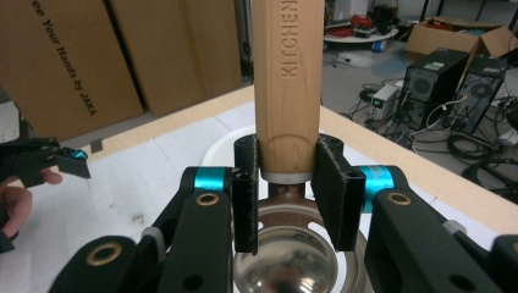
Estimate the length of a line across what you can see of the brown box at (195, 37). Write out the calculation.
Actual size: about 73.5 cm
Edges: (130, 59), (235, 25)
Size in pixels = sqrt((235 - 130)^2 + (59 - 25)^2) = 110 px
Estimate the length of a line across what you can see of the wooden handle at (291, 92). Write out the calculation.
Actual size: about 2.3 cm
Edges: (255, 92), (319, 92)
Size in pixels = 319 - 255 = 64 px
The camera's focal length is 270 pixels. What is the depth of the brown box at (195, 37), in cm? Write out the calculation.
Distance from the camera = focal length * actual size / size in pixels = 270 * 73.5 / 110 = 180.4 cm
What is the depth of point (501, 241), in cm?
5.3
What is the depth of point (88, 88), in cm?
157.8
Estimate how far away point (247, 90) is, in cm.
66.8
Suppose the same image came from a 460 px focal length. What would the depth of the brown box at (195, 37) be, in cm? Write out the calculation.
Distance from the camera = focal length * actual size / size in pixels = 460 * 73.5 / 110 = 307.4 cm
